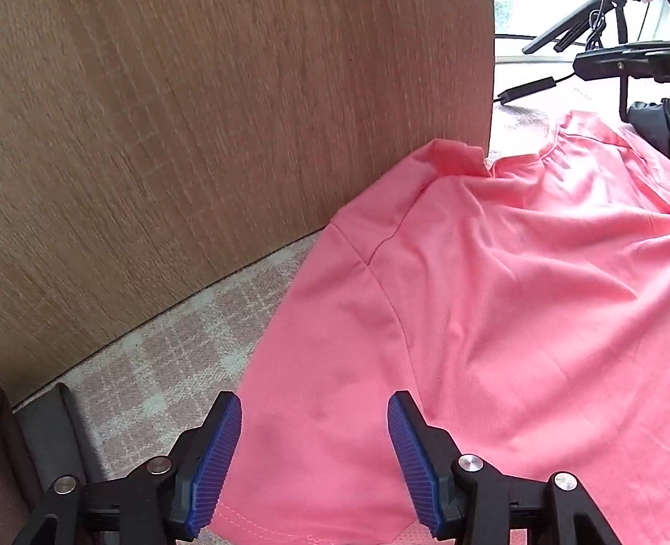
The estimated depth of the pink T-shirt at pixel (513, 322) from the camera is 16.9 centimetres.
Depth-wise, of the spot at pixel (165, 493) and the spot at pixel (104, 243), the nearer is the spot at pixel (165, 493).
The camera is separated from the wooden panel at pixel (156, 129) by 13.1 centimetres.
